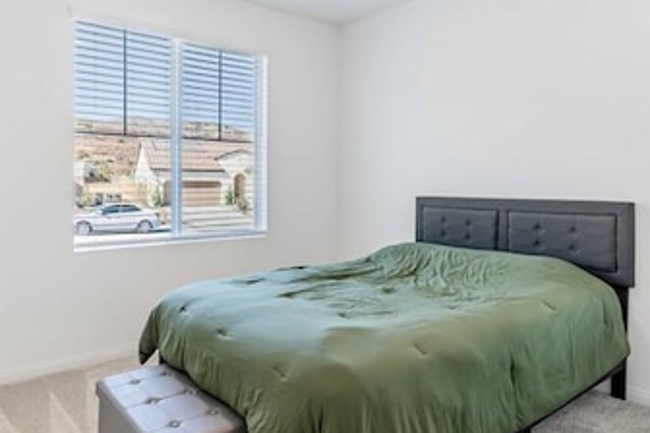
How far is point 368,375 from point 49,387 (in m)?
2.35

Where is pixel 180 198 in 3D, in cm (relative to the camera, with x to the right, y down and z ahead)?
(-108, -16, 402)

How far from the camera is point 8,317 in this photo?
3.28 meters

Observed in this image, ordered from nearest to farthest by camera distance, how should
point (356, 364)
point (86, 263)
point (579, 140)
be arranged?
point (356, 364) → point (579, 140) → point (86, 263)

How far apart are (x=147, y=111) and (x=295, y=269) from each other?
167 centimetres

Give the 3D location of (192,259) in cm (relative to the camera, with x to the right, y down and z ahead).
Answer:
(-99, 31, 403)

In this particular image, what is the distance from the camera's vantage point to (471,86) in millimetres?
3639

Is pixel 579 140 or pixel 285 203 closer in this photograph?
pixel 579 140

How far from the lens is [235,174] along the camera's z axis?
14.2 feet

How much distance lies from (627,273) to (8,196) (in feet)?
11.8

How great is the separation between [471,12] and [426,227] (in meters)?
1.60

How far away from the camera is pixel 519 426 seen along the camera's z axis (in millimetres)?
2072

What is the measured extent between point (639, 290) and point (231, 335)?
2215 millimetres

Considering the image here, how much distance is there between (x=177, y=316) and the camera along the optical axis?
2.47m

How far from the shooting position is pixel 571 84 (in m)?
3.03

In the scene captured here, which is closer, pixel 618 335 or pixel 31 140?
pixel 618 335

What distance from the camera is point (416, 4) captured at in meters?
4.01

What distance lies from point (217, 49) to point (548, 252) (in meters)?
2.86

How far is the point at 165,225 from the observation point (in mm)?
3972

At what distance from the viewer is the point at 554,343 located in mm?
2257

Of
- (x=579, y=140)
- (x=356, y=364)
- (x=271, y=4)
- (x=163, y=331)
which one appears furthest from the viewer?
(x=271, y=4)

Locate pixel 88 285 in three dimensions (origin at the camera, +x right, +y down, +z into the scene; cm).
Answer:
(-154, 43, 357)

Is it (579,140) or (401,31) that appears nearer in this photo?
(579,140)
